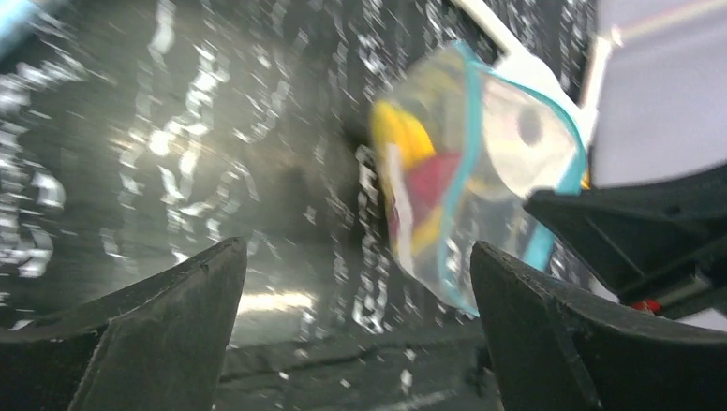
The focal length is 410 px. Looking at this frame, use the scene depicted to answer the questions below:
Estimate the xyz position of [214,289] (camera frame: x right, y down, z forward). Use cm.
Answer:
(-4.4, 2.5, 11.9)

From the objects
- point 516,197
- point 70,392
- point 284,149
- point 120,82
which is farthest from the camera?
point 284,149

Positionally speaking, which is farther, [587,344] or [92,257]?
[92,257]

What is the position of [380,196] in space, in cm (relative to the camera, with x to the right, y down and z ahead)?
(2.1, -1.1, 48.5)

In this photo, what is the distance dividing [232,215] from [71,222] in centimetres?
12.7

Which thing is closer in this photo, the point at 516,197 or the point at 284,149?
the point at 516,197

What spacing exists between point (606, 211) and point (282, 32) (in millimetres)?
342

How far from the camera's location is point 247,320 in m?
0.40

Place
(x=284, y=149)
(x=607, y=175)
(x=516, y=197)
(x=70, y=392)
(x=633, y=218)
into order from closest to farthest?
(x=70, y=392)
(x=633, y=218)
(x=516, y=197)
(x=284, y=149)
(x=607, y=175)

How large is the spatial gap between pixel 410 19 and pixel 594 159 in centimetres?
52.6

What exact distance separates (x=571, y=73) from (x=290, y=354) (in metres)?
0.67

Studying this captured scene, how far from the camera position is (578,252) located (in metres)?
0.26

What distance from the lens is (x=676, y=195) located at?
222mm

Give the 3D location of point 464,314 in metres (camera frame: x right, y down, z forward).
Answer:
(0.140, 0.152, 0.566)

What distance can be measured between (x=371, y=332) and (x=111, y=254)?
0.28 m

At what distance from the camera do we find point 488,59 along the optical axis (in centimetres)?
59.8

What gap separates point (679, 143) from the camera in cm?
70.9

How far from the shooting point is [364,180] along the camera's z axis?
47.2cm

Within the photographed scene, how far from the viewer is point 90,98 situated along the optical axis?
1.058 ft

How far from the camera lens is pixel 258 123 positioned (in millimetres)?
401

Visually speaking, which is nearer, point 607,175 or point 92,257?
point 92,257

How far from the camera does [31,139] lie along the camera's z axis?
302 mm

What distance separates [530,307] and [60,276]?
1.150 feet
